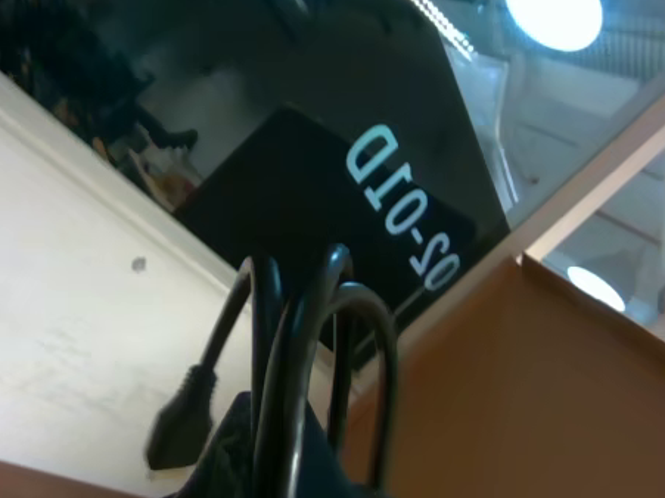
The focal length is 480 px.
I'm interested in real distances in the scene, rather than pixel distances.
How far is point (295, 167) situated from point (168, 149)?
0.18m

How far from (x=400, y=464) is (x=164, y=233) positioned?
60.8 cm

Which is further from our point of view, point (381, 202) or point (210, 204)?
point (381, 202)

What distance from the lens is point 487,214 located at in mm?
953

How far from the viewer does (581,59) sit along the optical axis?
85.5 cm

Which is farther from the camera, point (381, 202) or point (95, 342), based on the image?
point (381, 202)

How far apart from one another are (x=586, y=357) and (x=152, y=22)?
0.82 m

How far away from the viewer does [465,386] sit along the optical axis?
90.9cm

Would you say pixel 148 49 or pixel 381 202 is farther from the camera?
pixel 381 202

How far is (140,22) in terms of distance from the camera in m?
0.47

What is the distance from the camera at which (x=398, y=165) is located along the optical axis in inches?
30.02

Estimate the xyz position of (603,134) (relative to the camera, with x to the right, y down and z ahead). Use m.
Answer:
(0.536, -0.228, 1.010)

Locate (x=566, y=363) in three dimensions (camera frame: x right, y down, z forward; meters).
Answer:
(0.395, 0.194, 0.856)

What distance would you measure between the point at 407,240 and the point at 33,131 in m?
0.61

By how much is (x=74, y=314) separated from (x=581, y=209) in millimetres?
926

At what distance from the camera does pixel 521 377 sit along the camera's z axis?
2.871ft

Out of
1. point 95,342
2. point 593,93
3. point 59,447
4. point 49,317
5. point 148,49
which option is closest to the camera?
point 148,49

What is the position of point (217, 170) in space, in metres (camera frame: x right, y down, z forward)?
(-0.148, -0.101, 0.603)

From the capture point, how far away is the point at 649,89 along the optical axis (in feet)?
3.29

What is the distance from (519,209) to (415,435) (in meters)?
0.49

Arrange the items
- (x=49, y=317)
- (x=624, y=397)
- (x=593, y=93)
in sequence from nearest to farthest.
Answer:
(x=49, y=317)
(x=624, y=397)
(x=593, y=93)

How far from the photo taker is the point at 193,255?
2.025ft

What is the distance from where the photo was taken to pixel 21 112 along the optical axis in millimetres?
426
